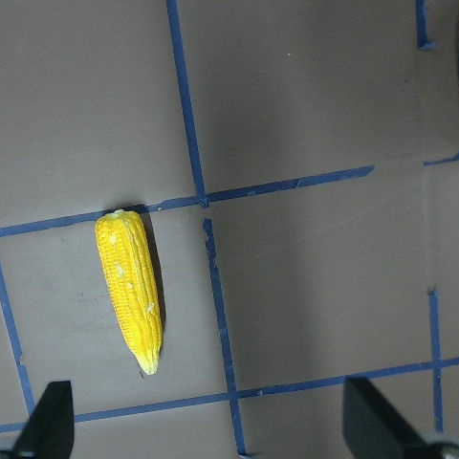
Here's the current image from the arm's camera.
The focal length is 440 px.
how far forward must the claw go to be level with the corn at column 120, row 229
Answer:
11.3in
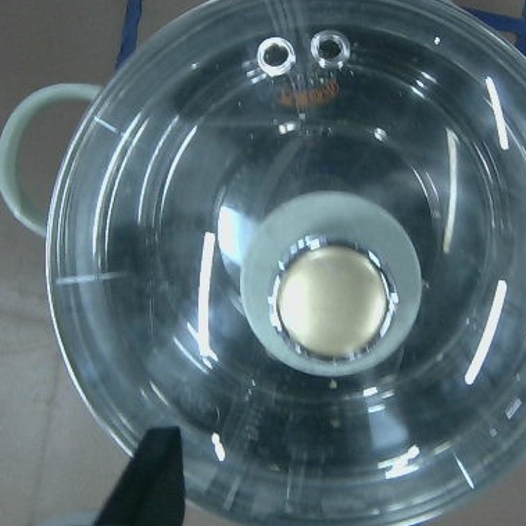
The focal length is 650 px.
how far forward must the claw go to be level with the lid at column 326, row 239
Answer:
2.7in
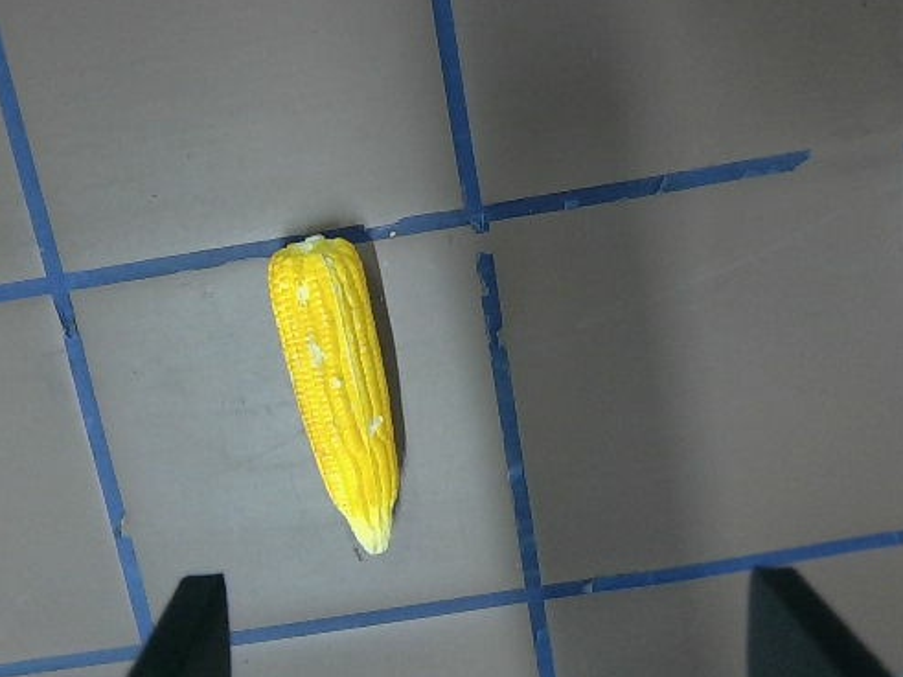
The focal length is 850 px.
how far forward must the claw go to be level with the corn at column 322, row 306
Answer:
11.0in
